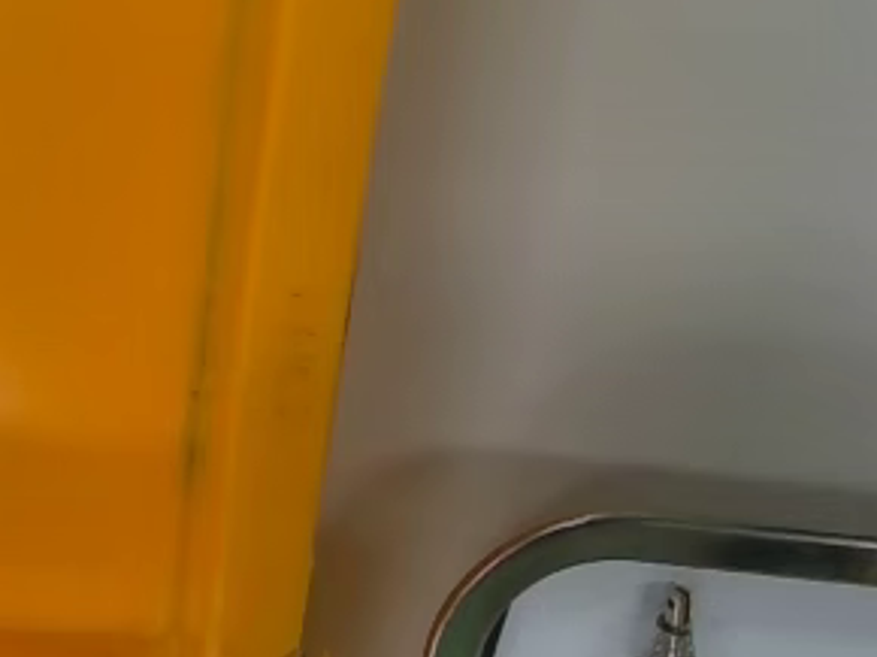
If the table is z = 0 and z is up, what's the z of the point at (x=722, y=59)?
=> 0.0 cm
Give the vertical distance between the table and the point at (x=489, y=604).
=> 2.9 cm
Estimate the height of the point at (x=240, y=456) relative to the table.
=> 6.8 cm
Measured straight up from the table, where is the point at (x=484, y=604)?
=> 2.9 cm
